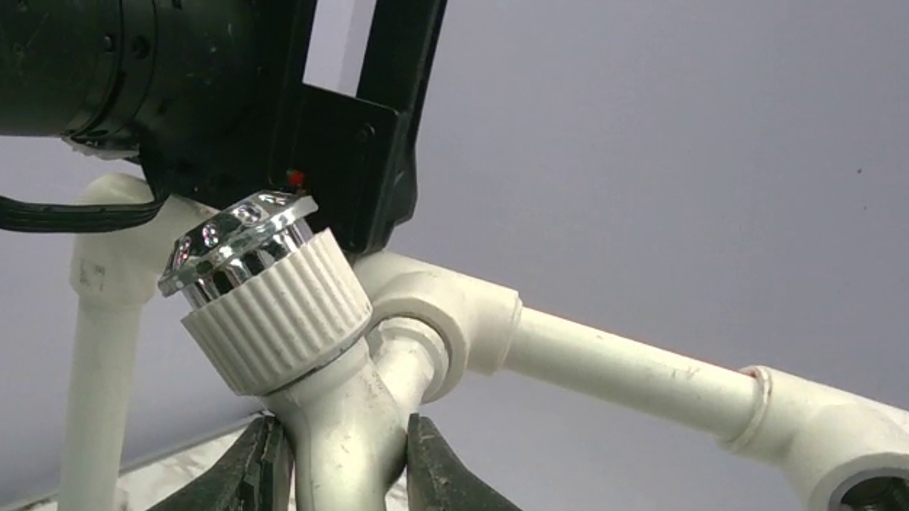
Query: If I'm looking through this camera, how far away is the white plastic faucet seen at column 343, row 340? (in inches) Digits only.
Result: 4.9
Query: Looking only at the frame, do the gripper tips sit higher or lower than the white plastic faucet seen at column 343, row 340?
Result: lower
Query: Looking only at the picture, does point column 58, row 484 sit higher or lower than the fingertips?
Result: lower
